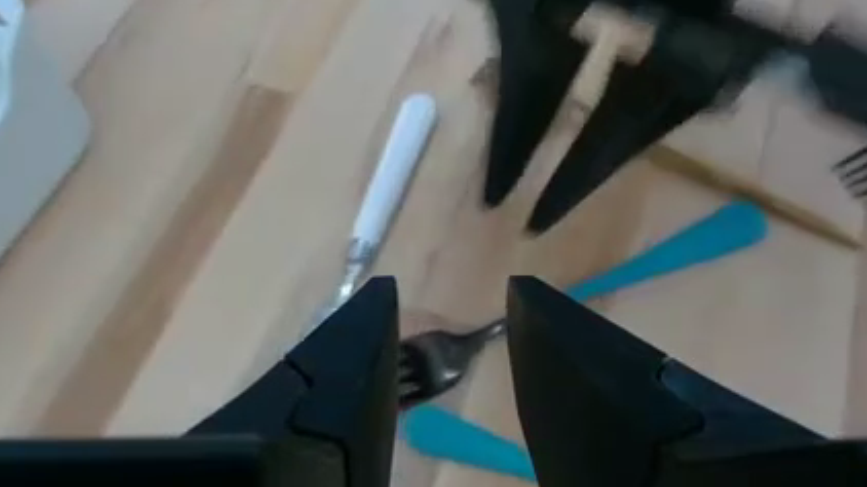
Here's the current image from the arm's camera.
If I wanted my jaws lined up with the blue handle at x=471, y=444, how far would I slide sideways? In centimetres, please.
1.9 centimetres to the right
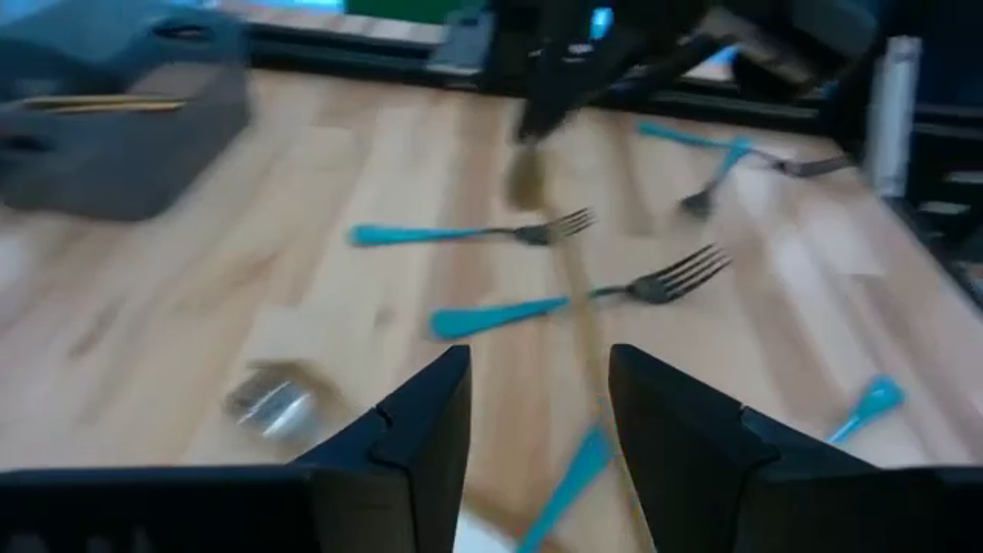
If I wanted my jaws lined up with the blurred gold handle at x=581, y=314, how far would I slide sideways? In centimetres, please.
4.4 centimetres to the right
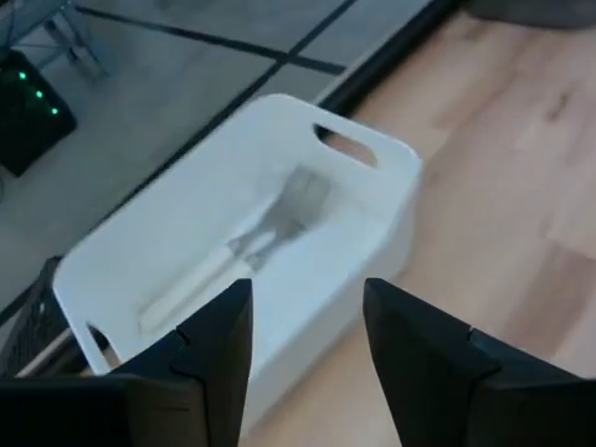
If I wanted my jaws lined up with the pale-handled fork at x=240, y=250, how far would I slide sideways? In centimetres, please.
3.5 centimetres to the left
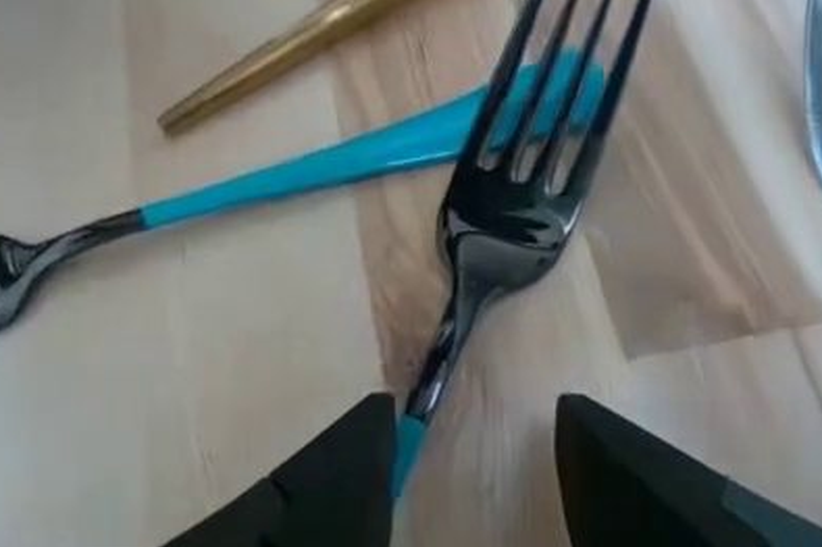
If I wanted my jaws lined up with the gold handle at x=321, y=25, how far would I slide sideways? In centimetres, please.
3.1 centimetres to the left
